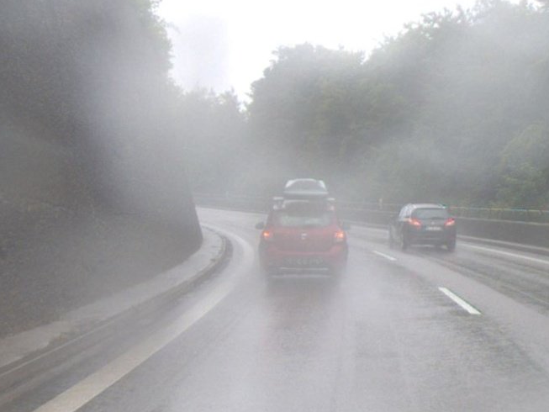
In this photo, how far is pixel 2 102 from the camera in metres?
16.7

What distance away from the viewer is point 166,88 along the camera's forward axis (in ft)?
198

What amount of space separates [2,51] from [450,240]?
27.5m

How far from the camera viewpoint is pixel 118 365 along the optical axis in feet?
43.2

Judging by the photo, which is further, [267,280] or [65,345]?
[267,280]

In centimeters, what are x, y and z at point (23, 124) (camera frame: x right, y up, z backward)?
(-316, 99, -1755)

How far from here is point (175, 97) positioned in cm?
6045

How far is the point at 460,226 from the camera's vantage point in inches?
1705

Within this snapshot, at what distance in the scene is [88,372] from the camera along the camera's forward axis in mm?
12608

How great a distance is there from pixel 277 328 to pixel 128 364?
38.3 ft

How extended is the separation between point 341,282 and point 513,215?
4120 centimetres

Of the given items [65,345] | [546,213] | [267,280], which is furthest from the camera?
[546,213]

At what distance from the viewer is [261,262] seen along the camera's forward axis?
25040 mm

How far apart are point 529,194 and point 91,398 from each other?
55130 millimetres

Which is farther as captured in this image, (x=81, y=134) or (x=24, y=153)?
(x=81, y=134)

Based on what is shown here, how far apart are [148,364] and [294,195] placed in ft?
39.2

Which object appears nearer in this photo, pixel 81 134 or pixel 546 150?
pixel 81 134

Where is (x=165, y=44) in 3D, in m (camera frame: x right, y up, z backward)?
(-3.76, 5.34, -47.73)

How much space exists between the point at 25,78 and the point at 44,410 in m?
8.53

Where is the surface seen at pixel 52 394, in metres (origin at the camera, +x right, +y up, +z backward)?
(-1.79, -1.46, -11.25)

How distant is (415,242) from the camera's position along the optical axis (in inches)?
1696

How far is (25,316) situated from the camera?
49.4ft

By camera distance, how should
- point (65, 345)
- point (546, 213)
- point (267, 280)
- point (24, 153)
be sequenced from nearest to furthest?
point (65, 345), point (24, 153), point (267, 280), point (546, 213)
